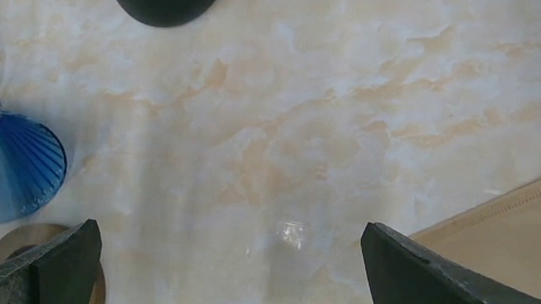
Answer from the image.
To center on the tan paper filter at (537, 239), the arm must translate right.
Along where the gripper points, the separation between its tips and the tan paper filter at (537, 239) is 4.4 cm.
